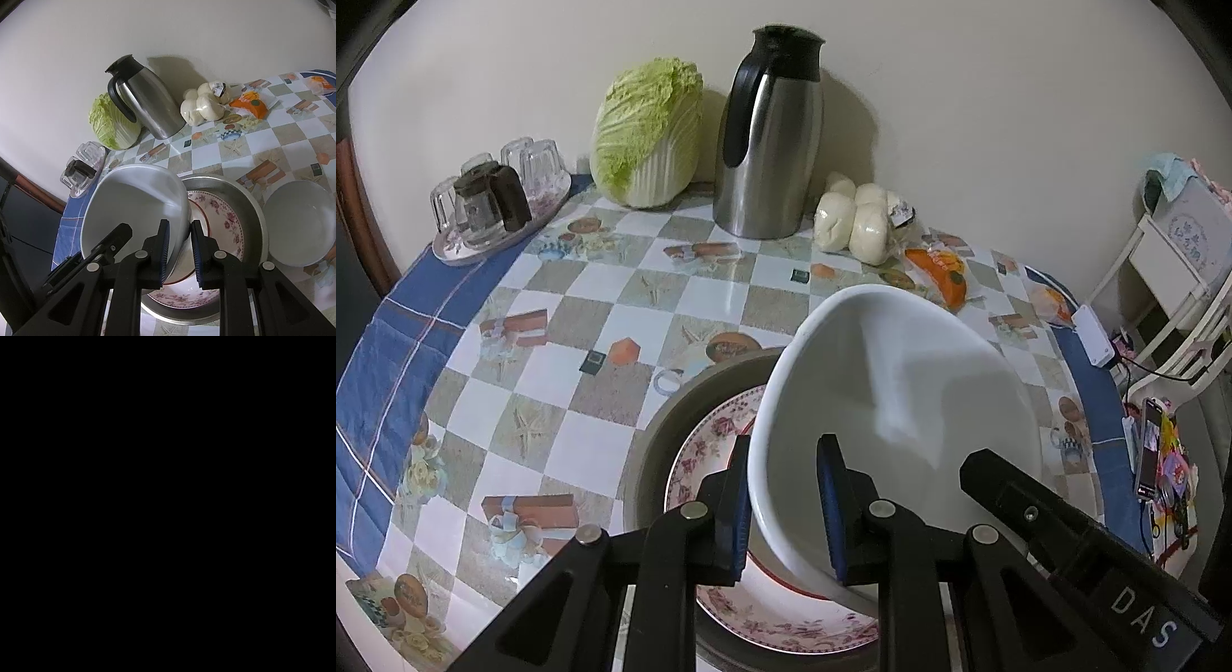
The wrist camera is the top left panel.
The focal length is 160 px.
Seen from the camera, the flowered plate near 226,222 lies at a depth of 205 mm.
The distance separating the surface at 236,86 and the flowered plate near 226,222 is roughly 464 mm.
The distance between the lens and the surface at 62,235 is 528 mm.
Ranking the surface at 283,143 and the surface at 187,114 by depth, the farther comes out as the surface at 187,114.
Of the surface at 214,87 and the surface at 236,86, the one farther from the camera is the surface at 236,86.
